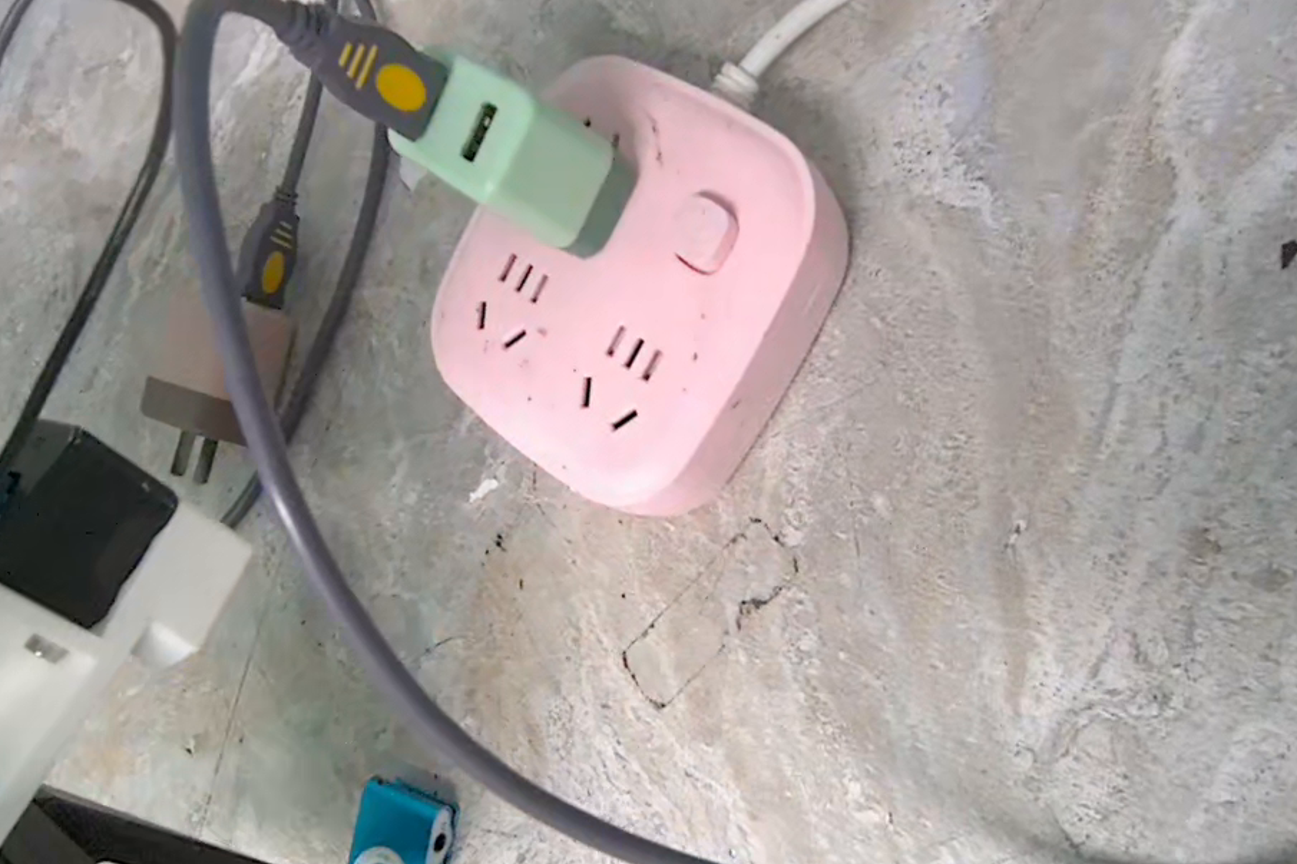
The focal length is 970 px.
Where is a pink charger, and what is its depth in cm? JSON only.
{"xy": [624, 356], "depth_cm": 24.2}
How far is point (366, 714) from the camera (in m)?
0.299
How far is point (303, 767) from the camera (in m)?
0.307
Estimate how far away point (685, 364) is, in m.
0.234
